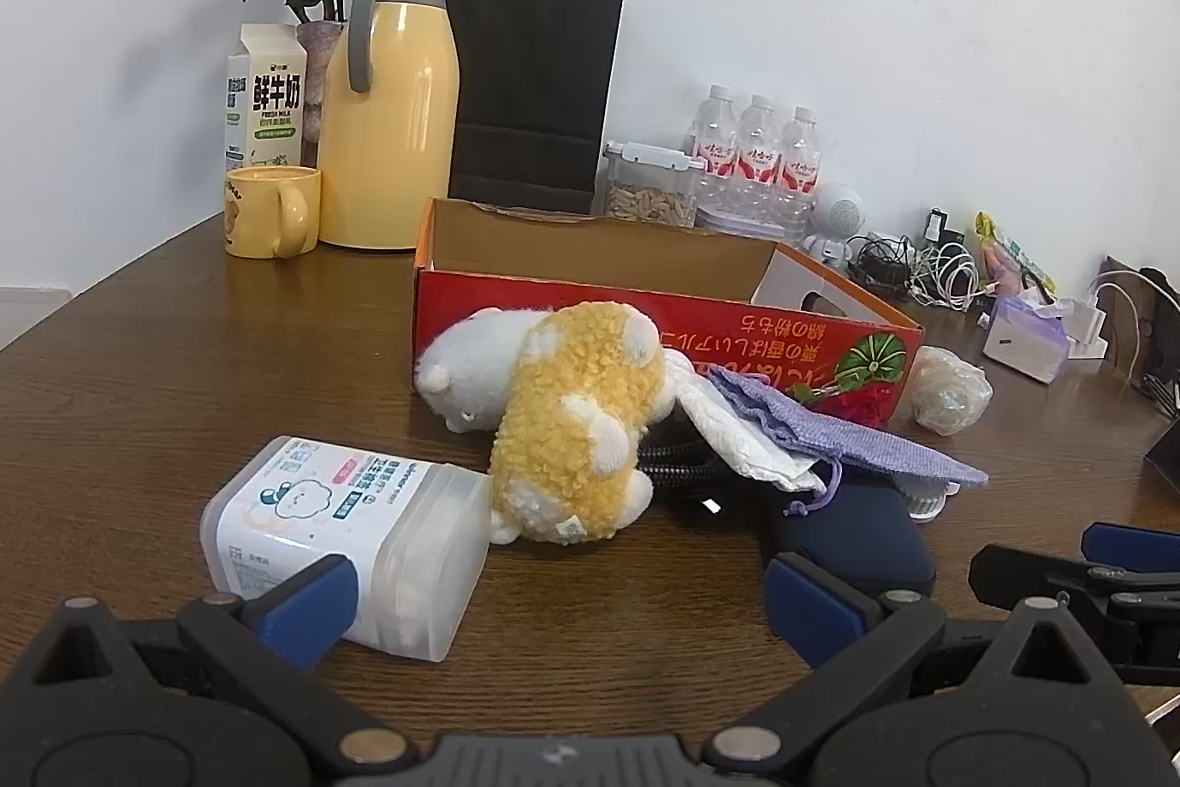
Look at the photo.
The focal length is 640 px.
Input: If you convert top-origin pixel y to y-up coordinates using y' = height - y, which has the smaller y', the yellow plush at x=588, y=384 or the yellow mug?
Output: The yellow plush.
Input: From which side should air be blown at the yellow mug to move it away from the photo's middle, left or right?
Output: Right.
Input: Scanning the image from left to right, is the white plush at x=464, y=372 passed before the yellow mug?
Output: No.
Input: Taking x to grow rightward, would the offset dx = x_centre - x_object for the red cardboard box at x=778, y=287 be positive or negative?
Output: Negative.
Input: Would the white plush at x=464, y=372 need a longer hook than the yellow mug to pull it in to the camera?
Output: No.
